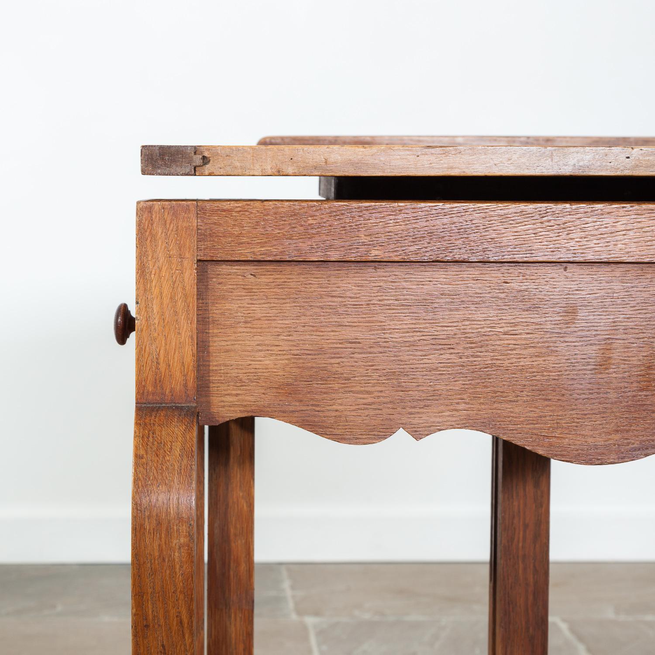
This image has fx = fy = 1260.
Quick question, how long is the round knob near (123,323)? roughly 1.2 inches
